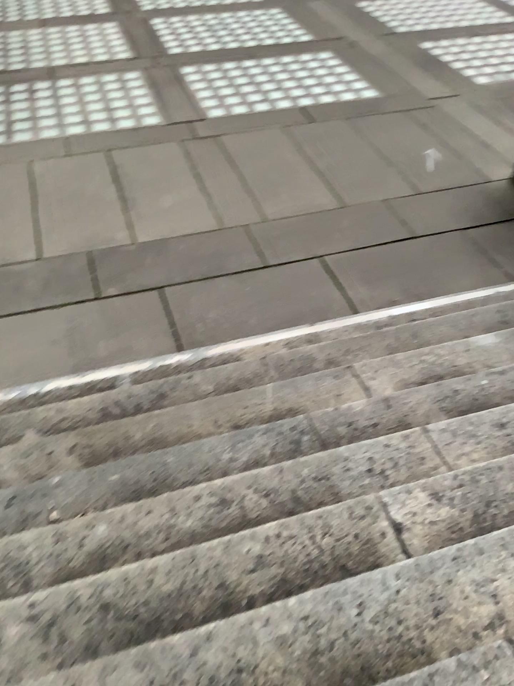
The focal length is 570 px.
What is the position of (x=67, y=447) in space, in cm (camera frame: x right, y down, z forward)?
(-92, 54, 275)

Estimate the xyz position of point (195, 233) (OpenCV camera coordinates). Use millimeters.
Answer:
(-521, -882, 4875)

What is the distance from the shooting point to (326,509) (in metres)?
2.05

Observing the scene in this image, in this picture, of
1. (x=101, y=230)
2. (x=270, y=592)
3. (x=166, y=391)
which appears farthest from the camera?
(x=101, y=230)

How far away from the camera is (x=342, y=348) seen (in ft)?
11.3

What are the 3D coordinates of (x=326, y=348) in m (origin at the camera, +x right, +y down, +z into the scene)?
(0.43, 0.08, 3.48)

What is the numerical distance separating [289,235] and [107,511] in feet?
10.6

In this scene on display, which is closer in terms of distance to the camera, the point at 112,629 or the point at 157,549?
the point at 112,629

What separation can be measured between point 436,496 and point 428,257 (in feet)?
9.63

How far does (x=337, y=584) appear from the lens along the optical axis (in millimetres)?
1718

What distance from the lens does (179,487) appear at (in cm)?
232

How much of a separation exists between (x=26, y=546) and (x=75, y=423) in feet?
3.06

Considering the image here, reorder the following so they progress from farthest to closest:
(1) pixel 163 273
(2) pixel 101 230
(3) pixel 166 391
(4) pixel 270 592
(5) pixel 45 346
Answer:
(2) pixel 101 230
(1) pixel 163 273
(5) pixel 45 346
(3) pixel 166 391
(4) pixel 270 592

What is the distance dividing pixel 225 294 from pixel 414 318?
139 centimetres

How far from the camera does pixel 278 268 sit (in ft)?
14.8

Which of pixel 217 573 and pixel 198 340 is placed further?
pixel 198 340

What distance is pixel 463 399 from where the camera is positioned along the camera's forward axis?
281cm

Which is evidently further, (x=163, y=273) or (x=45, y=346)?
(x=163, y=273)

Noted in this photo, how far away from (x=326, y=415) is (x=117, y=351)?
5.43 ft

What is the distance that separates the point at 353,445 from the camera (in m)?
2.48

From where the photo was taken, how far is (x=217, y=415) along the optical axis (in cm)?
289

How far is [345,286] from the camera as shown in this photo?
14.2 feet

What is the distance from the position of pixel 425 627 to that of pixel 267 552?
54cm
